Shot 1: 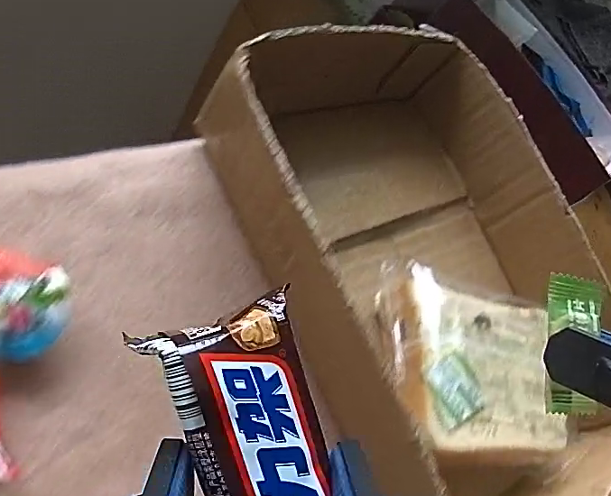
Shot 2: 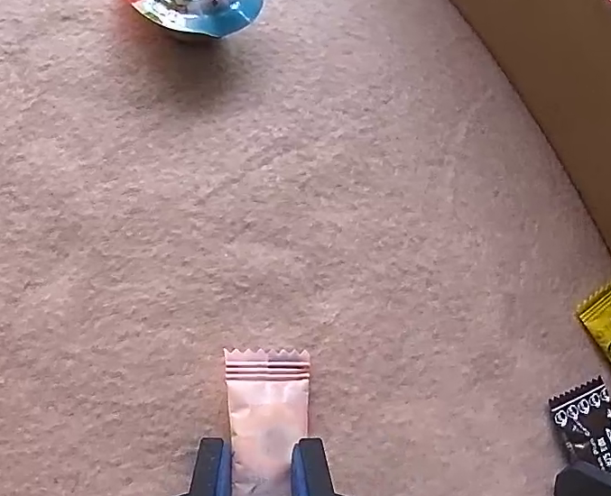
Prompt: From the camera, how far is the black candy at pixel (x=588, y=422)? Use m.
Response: approximately 0.149 m

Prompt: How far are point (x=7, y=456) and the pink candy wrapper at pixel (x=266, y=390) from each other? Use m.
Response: approximately 0.062 m

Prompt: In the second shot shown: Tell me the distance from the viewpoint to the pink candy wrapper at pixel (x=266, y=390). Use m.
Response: approximately 0.126 m

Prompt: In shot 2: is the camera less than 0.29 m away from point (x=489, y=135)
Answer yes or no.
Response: yes

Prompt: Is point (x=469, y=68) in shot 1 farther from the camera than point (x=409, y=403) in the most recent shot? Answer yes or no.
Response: yes

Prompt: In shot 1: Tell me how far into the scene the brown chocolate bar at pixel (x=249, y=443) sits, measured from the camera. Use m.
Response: approximately 0.105 m

